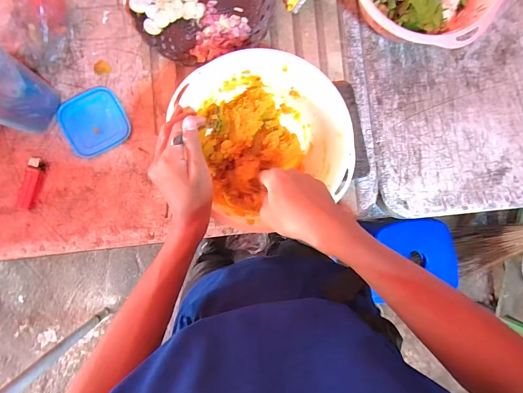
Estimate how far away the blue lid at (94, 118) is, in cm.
51.7
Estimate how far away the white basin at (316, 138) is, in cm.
47.6
